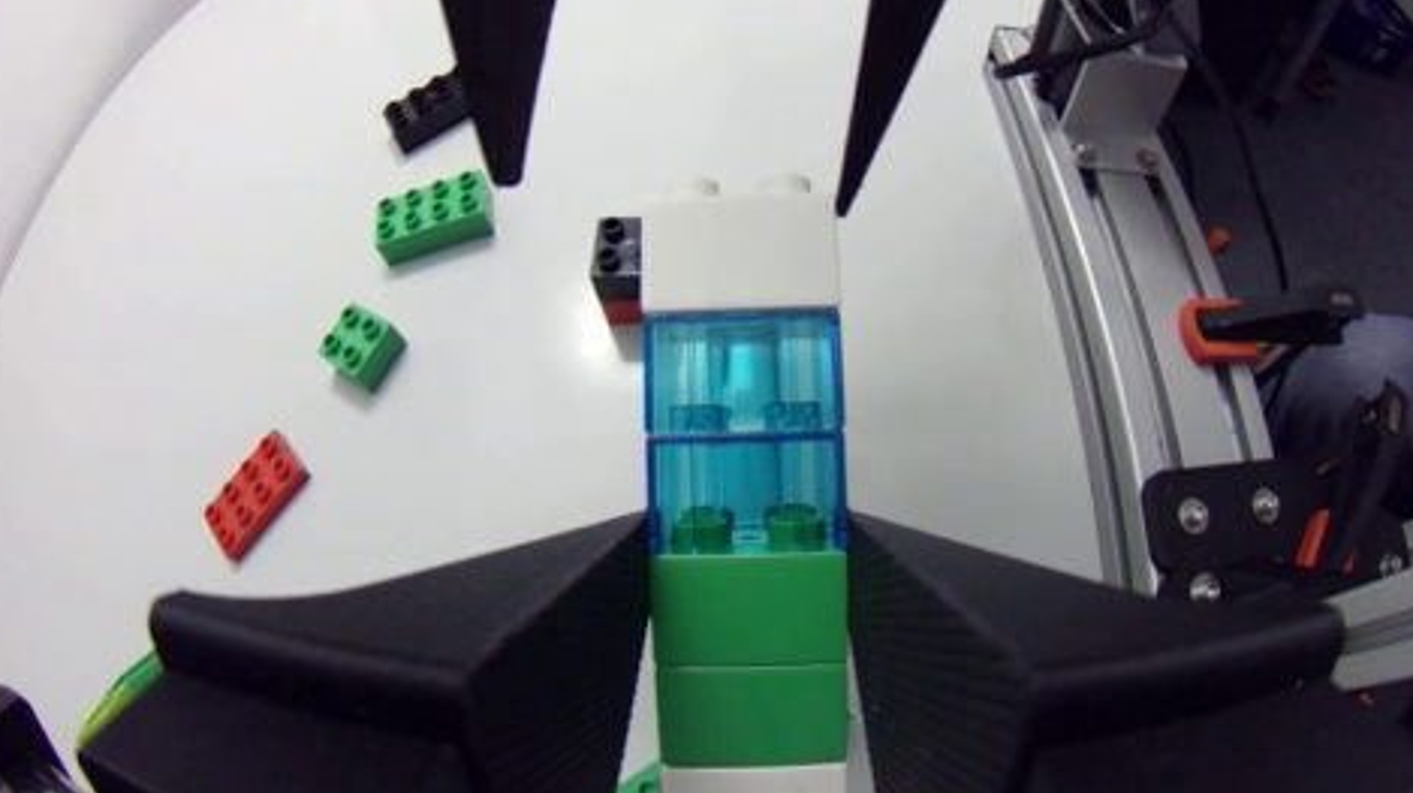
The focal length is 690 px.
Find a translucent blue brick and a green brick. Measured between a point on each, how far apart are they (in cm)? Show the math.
Translucent blue brick: at (745, 366), depth ≈ 10.9 cm
Green brick: at (751, 610), depth ≈ 10.0 cm
Difference across the image ≈ 3.8 cm
Depth difference = 10.9 − 10.0 = 0.9 cm
Total distance = √(difference across the image² + depth difference²) = √(3.8² + 0.9²) = 3.9 cm
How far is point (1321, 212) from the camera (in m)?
1.239
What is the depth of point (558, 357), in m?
0.301
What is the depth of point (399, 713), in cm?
3.5
